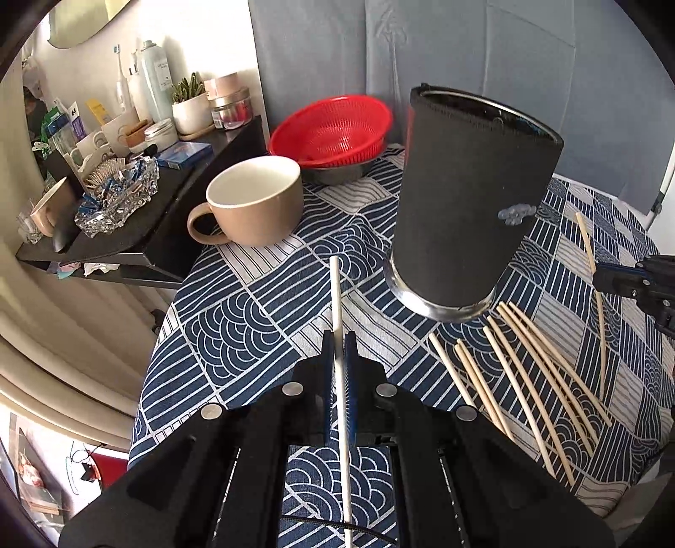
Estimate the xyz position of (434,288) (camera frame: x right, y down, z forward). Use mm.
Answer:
(76, 11, 194)

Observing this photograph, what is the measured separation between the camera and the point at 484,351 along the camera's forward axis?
185 mm

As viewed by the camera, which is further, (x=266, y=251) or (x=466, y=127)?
(x=266, y=251)

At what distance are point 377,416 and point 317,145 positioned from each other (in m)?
0.408

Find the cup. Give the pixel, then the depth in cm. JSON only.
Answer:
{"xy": [468, 198], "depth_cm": 12.7}

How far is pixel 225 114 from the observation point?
336mm

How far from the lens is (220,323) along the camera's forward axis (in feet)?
0.692

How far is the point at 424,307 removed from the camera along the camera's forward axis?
210 mm

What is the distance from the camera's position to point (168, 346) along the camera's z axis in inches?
7.59

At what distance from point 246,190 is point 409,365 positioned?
0.243 meters

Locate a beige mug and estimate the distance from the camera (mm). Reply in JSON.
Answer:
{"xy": [253, 207], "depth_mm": 210}

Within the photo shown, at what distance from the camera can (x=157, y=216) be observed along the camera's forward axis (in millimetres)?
209

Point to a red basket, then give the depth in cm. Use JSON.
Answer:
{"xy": [331, 131], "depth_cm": 38.8}

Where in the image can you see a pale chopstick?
(336, 295)

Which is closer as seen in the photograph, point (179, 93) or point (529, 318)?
point (529, 318)

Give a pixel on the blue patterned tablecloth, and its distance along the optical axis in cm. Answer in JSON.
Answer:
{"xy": [253, 337], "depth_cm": 20.2}

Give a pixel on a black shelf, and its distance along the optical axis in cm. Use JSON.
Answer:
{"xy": [127, 228], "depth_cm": 19.9}

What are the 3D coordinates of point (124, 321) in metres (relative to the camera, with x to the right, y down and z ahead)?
(-0.803, 0.180, 0.729)

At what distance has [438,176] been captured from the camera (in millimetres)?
133

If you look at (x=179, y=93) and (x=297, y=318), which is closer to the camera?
(x=297, y=318)

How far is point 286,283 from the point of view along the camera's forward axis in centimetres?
23.3

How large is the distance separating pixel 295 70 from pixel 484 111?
12.98 inches

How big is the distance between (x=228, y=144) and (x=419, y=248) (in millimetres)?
301
